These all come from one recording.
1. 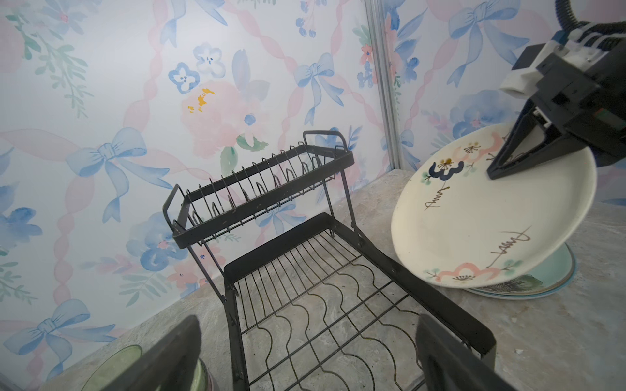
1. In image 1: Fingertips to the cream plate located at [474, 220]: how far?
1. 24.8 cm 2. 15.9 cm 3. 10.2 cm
1
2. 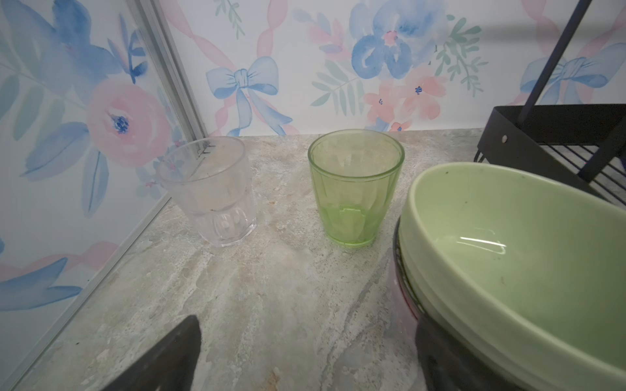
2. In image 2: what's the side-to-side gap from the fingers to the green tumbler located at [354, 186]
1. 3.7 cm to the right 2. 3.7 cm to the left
1
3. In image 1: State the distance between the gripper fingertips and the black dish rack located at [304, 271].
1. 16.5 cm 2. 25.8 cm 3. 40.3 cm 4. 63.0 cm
3
